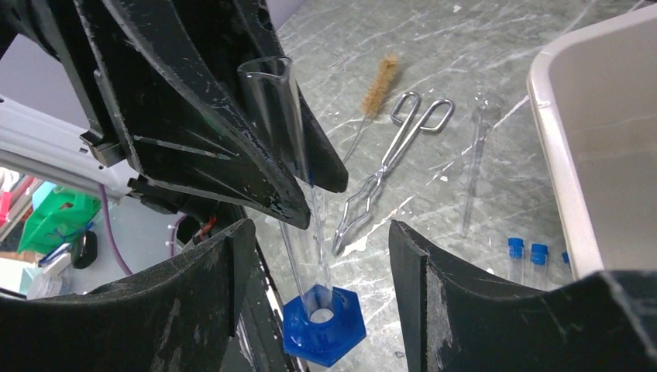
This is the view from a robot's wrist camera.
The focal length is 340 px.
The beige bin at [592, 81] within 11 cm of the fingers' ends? No.
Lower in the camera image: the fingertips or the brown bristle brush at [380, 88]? The fingertips.
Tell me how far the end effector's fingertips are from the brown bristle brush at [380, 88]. ~35.8 cm.
